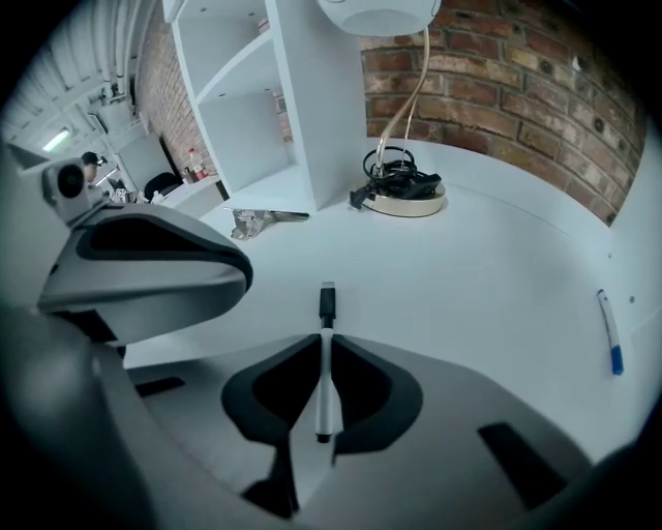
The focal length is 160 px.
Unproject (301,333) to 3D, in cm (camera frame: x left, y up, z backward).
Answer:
(2.3, -6.1, -11.9)

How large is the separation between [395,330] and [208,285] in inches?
4.93

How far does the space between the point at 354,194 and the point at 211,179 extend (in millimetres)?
998

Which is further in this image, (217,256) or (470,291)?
(470,291)

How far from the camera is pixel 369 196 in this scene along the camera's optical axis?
0.205m

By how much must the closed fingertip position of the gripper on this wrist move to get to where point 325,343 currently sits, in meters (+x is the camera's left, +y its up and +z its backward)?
(-0.004, -0.010, -0.002)

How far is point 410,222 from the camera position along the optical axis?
197 mm

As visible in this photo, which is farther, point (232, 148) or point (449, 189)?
point (232, 148)

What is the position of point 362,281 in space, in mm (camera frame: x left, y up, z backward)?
(-31, -21, -146)

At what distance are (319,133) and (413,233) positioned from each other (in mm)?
187

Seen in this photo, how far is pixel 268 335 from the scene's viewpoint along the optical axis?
121 millimetres

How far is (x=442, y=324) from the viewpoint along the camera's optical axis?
0.107 metres

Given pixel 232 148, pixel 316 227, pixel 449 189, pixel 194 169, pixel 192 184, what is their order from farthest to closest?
pixel 192 184
pixel 194 169
pixel 232 148
pixel 449 189
pixel 316 227

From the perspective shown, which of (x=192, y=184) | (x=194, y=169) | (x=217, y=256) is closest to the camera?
(x=217, y=256)

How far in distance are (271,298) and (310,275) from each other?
0.149ft

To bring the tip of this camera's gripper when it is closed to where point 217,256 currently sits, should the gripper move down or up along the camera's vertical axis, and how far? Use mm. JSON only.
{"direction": "up", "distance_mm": 54}

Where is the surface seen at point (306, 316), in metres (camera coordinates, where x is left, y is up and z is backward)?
(0.020, -0.049, -0.129)

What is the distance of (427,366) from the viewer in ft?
0.343

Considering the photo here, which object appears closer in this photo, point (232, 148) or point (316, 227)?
point (316, 227)

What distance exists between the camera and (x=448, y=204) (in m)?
0.218

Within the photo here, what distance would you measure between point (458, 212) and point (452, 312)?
0.589 feet

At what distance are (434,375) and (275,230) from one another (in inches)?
9.97

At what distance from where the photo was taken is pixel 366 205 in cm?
22.0

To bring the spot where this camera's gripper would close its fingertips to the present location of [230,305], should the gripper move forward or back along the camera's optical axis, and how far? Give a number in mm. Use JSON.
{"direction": "back", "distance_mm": 44}

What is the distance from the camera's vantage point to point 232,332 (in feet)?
0.408

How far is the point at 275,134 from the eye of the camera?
1.238 ft

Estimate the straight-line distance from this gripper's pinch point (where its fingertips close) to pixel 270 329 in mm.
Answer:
49
